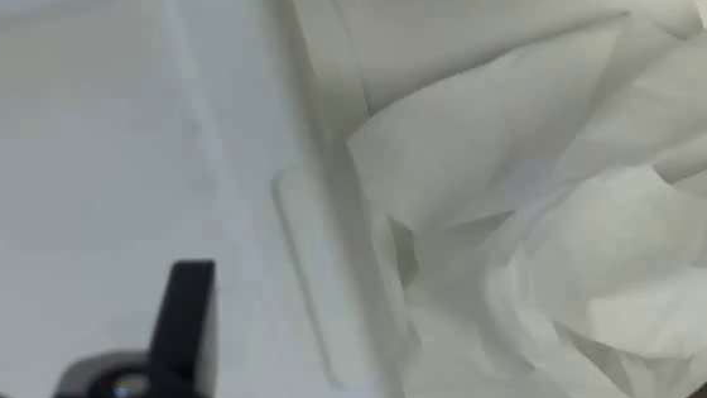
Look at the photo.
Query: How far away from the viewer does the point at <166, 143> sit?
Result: The scene depth at the point at <166, 143> is 0.212 metres.
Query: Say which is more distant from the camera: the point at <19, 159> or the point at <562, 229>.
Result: Of the point at <19, 159> and the point at <562, 229>, the more distant from the viewpoint is the point at <562, 229>.
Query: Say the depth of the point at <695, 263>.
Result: The z-distance from the camera to the point at <695, 263> is 0.269 metres.
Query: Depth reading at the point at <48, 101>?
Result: The z-distance from the camera to the point at <48, 101> is 0.209 metres.
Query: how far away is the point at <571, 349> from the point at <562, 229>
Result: A string stretched from the point at <562, 229> to the point at <571, 349> would measure 0.037 metres.
